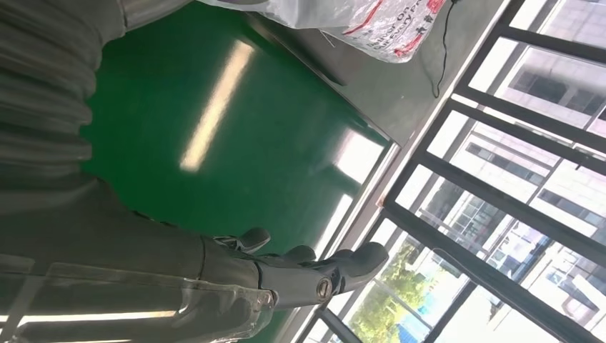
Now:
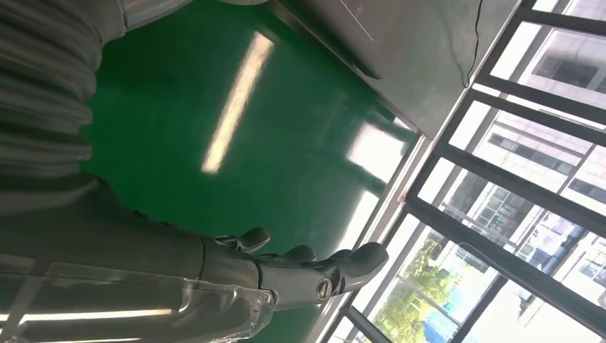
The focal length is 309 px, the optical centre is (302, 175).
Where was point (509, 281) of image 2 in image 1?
[479, 287]
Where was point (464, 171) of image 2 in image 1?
[441, 179]
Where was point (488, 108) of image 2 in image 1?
[466, 118]
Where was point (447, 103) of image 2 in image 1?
[418, 112]
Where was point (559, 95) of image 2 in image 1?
[533, 109]
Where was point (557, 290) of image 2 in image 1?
[523, 297]
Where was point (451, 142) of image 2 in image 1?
[429, 150]
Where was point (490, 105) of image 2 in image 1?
[468, 116]
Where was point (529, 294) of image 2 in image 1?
[498, 300]
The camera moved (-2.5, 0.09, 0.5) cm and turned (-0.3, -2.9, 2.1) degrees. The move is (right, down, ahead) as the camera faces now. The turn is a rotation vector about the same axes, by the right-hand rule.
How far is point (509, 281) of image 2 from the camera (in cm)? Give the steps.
In image 1: (479, 287)
Lens distortion: small
Without the rotation = (479, 287) rotated by (0.3, 2.9, -2.1) degrees = (504, 282)
Disparity in x = 504 − 509 = -5 px, too small to triangulate
Estimated depth ≈ 208.2 cm
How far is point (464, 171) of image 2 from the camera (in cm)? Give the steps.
In image 1: (441, 179)
Lens distortion: small
Without the rotation = (441, 179) rotated by (0.3, 2.9, -2.1) degrees = (460, 172)
Disparity in x = 460 − 464 = -4 px, too small to triangulate
Estimated depth ≈ 237.4 cm
